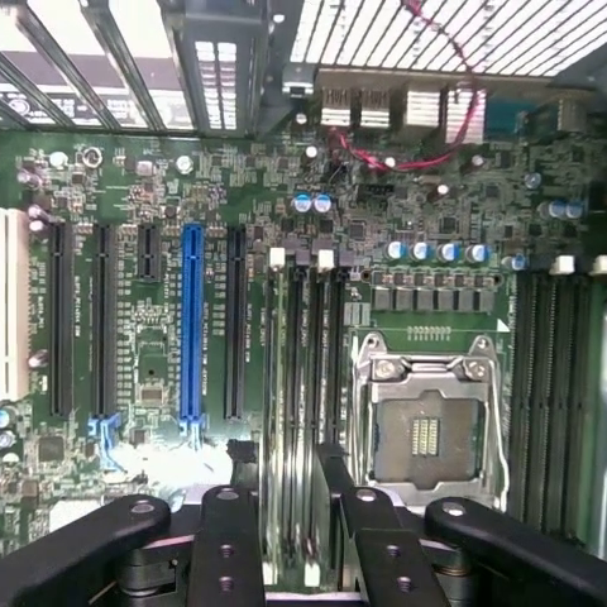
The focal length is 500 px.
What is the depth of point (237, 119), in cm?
21.0
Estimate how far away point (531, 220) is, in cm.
24.6
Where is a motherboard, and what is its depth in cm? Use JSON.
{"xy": [195, 310], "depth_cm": 23.1}
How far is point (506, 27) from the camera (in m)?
0.166
